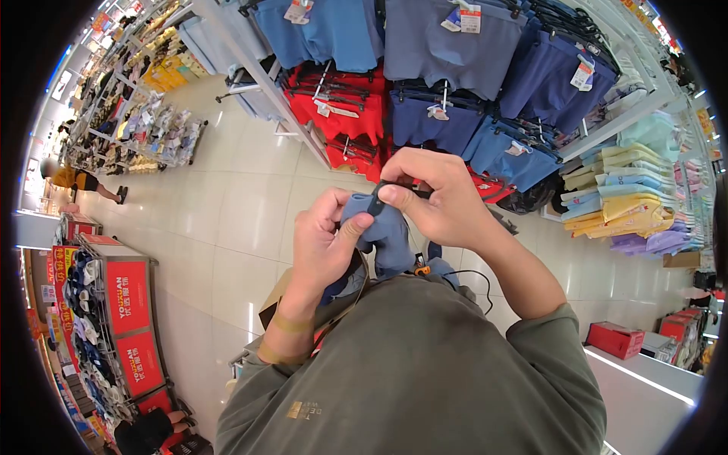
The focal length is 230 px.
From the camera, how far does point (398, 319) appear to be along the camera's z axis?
0.297 m

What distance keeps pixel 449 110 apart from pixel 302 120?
57.8 centimetres

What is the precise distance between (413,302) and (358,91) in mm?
616

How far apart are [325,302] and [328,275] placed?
472 mm

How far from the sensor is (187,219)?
1.726 metres

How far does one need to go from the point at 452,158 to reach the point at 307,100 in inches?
27.71

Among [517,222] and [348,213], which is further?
[517,222]

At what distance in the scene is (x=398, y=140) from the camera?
937 mm

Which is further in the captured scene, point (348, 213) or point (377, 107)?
point (377, 107)

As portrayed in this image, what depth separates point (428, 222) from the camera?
203mm

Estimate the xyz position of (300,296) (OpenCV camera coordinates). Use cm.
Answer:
(-7.5, 7.9, 25.7)

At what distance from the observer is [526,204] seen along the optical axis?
4.090 ft

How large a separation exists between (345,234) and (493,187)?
104.9cm

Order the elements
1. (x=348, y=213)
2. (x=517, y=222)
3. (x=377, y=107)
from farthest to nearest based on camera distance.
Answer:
1. (x=517, y=222)
2. (x=377, y=107)
3. (x=348, y=213)

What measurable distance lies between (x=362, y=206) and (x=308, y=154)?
1453mm

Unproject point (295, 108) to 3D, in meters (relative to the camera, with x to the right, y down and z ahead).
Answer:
(-0.264, -0.450, 0.774)

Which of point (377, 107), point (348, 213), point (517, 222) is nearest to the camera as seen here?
point (348, 213)

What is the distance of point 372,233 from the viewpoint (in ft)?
0.880

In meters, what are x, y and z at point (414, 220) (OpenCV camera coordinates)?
(0.047, -0.006, 0.216)

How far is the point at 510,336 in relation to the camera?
0.843ft

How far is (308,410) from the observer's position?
17.6 centimetres

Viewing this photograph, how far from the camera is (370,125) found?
76.7 centimetres
